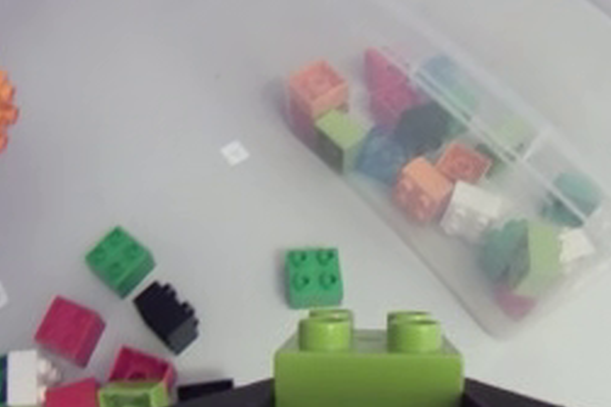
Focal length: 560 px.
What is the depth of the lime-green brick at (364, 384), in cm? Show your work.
Physical size ≈ 3.7 cm
Edge pixels: (272, 381), (462, 389)
Apparent size = √((462 − 272)² + (389 − 381)²) = 190 px
Depth = focal length × physical size / apparent size = 560 × 3.7 / 190 = 10.9 cm
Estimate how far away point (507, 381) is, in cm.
33.0
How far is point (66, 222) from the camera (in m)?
0.338
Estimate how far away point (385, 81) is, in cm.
27.0
